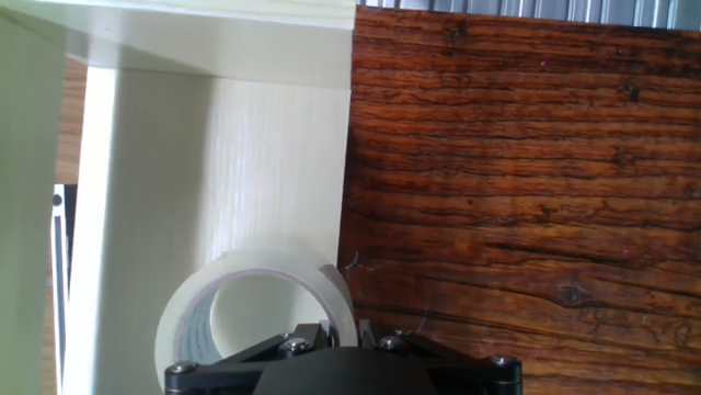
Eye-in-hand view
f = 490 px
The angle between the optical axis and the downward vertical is 1°.
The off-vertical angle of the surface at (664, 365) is 90°.
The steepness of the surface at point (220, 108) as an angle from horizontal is 2°.
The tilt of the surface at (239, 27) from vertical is 1°.
